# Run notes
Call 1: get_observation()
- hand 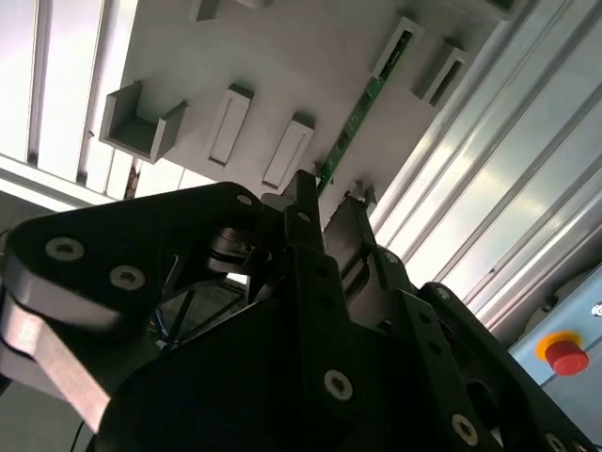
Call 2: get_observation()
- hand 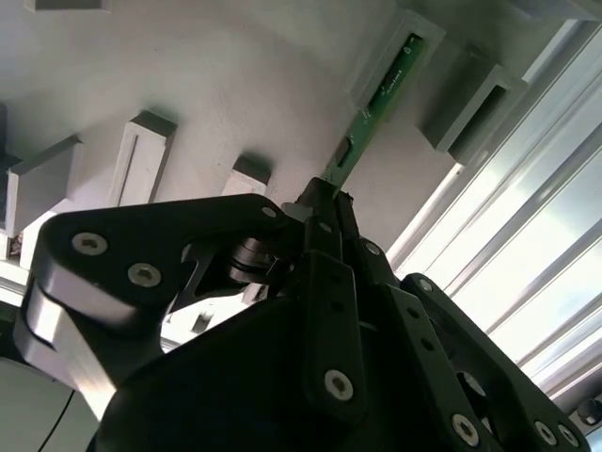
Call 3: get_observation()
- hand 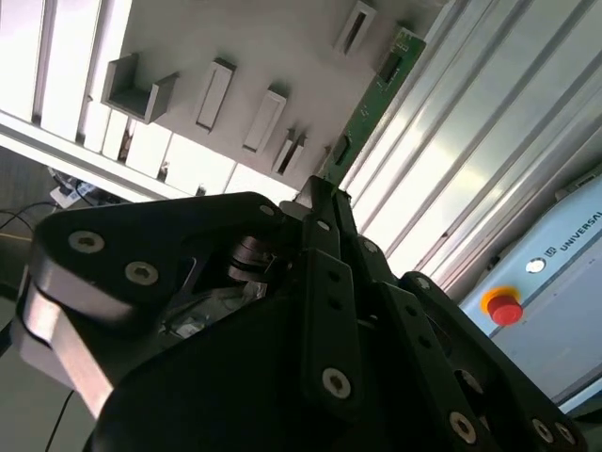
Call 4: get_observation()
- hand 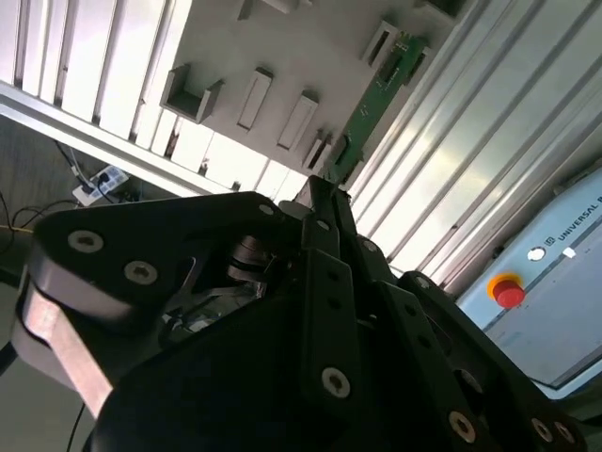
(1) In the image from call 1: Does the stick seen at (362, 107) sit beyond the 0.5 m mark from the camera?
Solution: No.
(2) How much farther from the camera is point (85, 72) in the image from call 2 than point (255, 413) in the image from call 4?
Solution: 0.095 m.
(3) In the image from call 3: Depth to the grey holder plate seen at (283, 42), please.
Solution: 0.286 m.
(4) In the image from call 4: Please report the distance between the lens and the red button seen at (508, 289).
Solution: 0.386 m.
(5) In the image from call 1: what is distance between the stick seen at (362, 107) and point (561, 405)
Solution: 0.361 m.
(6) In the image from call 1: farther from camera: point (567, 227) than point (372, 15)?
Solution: Yes.
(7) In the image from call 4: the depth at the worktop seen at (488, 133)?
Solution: 0.364 m.
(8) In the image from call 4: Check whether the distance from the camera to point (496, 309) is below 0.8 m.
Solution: Yes.
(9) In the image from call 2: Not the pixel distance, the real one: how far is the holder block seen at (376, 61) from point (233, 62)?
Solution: 0.058 m.
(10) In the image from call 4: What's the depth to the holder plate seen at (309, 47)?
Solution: 0.329 m.
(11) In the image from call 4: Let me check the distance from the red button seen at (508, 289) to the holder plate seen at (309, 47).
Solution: 0.312 m.
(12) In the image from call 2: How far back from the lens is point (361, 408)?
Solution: 0.063 m.
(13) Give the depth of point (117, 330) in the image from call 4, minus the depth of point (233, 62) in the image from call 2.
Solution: -0.080 m.
